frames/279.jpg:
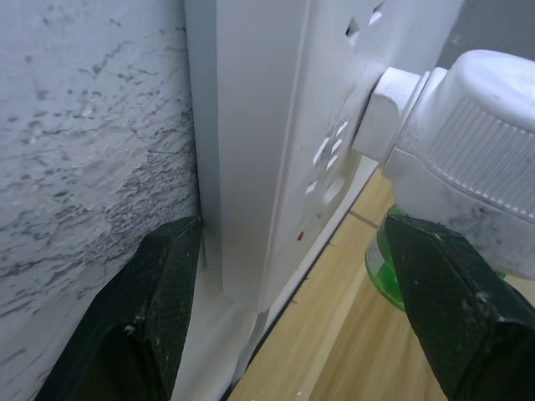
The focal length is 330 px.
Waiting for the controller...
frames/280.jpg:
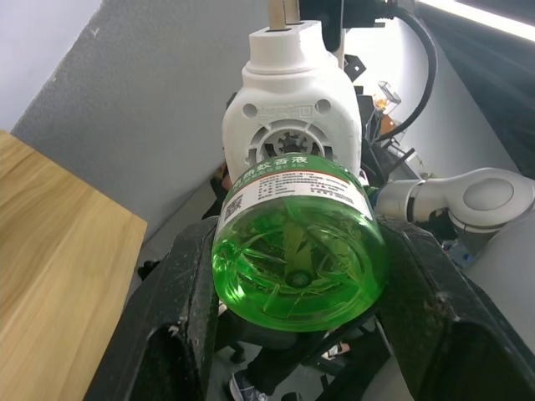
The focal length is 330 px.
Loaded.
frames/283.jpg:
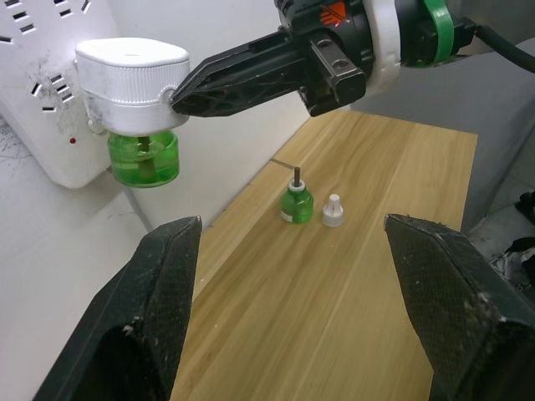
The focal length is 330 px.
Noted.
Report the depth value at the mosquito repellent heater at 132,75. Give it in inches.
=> 6.4
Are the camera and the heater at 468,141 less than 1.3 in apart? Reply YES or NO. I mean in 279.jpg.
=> NO.
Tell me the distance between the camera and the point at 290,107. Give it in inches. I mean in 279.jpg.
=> 2.5
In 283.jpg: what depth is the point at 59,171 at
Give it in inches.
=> 7.9
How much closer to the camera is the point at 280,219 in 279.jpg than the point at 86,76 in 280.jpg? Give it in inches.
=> 22.2
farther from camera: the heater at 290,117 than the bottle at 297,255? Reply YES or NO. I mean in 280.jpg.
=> YES.
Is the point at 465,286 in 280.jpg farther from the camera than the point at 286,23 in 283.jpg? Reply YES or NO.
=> NO.
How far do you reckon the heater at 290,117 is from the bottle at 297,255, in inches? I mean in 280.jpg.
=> 2.1
